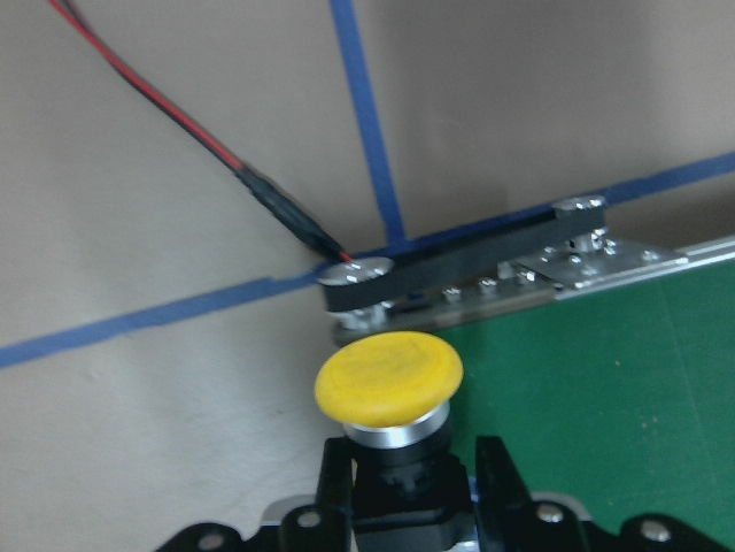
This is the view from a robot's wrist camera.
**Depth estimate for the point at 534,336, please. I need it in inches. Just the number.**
7.8

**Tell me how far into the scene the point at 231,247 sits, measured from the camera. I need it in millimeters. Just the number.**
251

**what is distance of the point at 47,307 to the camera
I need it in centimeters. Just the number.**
24.7

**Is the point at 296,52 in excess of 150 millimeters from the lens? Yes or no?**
Yes

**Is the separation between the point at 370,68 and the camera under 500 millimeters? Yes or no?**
Yes

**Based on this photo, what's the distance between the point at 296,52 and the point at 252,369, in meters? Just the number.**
0.150

